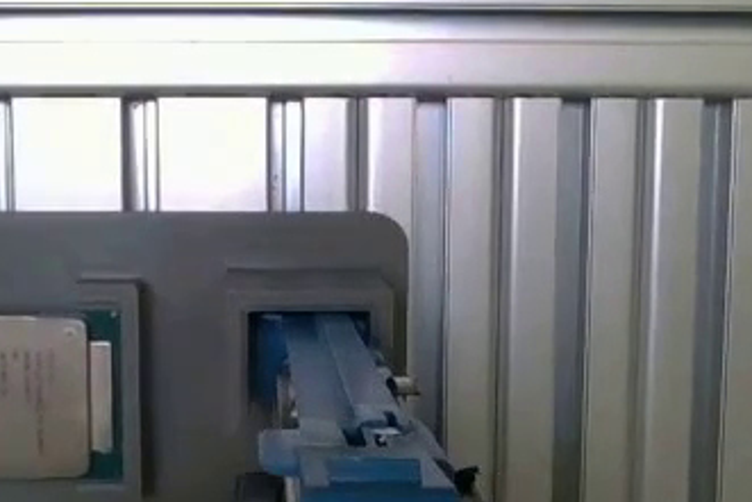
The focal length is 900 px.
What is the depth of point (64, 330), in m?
0.23
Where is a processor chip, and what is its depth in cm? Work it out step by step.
Location: (12, 369)
Opposite edges: (11, 316), (11, 478)
Size in the image = 478 - 316 = 162 px
Real size ≈ 4.1 cm
Depth = focal length * real size / size in the image = 900 * 4.1 / 162 = 22.8 cm
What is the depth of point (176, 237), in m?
0.24
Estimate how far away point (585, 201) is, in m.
0.25
